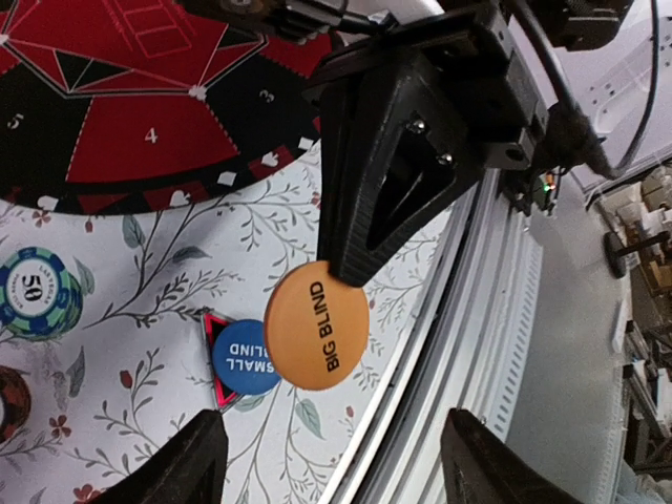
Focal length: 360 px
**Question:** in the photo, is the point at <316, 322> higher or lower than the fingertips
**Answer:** In the photo, the point at <316, 322> appears higher than the fingertips.

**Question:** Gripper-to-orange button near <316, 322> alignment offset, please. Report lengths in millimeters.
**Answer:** It needs 7 mm to the left and 7 mm up.

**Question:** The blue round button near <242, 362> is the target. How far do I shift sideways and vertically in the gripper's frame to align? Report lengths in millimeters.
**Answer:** To line the gripper up with the blue round button near <242, 362> in its own frame, it should move 56 mm to the left and 65 mm down.

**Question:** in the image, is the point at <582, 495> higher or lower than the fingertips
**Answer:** The point at <582, 495> is lower in the image.

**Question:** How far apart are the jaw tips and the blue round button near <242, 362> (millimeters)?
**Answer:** Around 127 mm, I'd say.

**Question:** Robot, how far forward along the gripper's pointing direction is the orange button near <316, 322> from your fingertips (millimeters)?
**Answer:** Approx. 42 mm.

